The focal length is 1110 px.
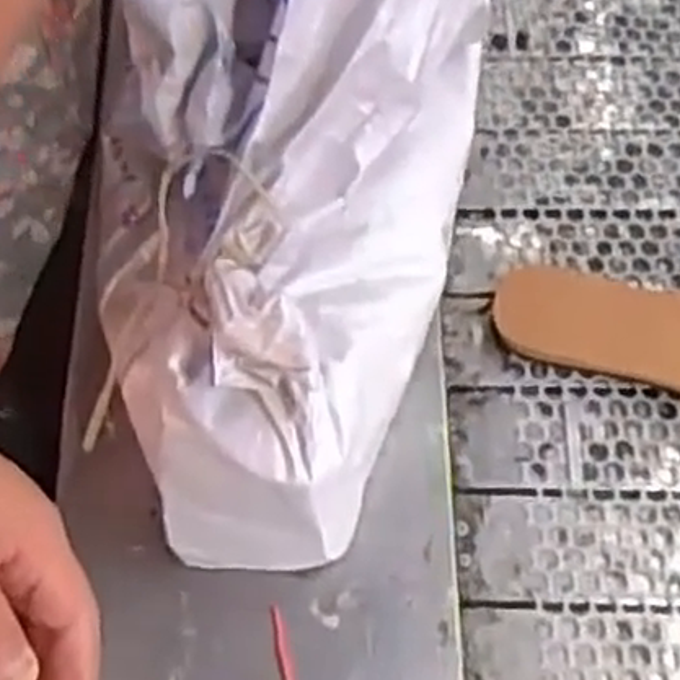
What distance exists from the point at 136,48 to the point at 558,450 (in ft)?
1.17

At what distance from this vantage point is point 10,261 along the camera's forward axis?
794mm

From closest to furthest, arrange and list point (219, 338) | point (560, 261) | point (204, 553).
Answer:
point (219, 338), point (204, 553), point (560, 261)

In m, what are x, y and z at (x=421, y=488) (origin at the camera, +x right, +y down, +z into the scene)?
(0.049, 0.088, 0.691)

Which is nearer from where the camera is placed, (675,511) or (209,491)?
(209,491)

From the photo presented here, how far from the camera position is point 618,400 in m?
0.72

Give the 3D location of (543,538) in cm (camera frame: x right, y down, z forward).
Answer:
(12.2, 11.8, 69.8)

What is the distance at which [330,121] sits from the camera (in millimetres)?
604

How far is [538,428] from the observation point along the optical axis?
2.369ft

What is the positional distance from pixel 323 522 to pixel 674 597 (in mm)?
220

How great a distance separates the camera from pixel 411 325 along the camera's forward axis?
0.64 m

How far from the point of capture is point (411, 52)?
0.60m

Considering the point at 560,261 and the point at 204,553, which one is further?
the point at 560,261

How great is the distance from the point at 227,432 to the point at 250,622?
0.13m

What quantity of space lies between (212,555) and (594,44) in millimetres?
481

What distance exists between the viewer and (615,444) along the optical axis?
2.354 ft

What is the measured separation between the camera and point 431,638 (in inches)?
25.86

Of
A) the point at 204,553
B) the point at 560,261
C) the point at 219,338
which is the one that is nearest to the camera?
the point at 219,338

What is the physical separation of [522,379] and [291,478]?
21.7 cm

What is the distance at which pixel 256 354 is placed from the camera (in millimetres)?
570

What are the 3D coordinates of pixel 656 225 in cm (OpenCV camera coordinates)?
(21.9, -8.0, 77.9)

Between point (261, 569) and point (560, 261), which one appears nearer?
point (261, 569)
